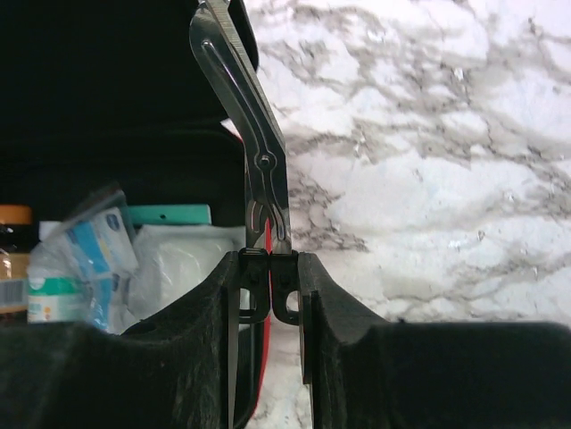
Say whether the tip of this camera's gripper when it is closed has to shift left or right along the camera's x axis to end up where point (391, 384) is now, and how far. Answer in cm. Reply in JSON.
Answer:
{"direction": "right", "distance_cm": 1.7}

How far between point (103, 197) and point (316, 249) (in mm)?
185

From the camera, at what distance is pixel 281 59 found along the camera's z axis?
332mm

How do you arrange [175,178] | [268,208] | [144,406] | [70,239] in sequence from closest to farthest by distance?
[144,406]
[268,208]
[70,239]
[175,178]

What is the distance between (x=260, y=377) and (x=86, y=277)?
159mm

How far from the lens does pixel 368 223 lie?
1.061 feet

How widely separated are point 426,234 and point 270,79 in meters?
0.204

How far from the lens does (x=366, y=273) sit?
322 mm

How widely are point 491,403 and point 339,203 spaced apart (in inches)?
11.73

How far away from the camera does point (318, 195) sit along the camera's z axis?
0.326 meters

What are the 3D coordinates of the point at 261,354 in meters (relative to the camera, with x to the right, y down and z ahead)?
(-0.017, 0.095, 0.240)

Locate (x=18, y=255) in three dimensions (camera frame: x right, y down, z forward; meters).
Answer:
(-0.226, 0.033, 0.291)

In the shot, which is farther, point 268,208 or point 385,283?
point 385,283

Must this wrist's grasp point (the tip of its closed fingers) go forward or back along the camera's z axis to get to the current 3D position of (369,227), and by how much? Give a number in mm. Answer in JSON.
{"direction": "forward", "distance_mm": 174}

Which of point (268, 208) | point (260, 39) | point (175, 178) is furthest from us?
point (260, 39)

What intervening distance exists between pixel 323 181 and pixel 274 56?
0.128 meters

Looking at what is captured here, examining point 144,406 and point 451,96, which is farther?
point 451,96

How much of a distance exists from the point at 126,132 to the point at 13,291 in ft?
0.560

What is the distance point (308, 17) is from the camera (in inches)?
13.08

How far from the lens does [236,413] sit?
0.779ft

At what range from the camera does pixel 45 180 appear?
1.032 feet

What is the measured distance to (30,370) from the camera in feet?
0.103

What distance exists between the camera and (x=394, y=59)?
1.076 ft

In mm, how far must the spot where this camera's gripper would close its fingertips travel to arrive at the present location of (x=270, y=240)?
14

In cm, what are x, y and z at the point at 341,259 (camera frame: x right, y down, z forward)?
(5.0, 4.0, 32.3)

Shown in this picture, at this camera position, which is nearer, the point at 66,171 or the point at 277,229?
the point at 277,229

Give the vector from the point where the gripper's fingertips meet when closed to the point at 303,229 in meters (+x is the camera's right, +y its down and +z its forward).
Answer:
(0.022, -0.006, 0.176)
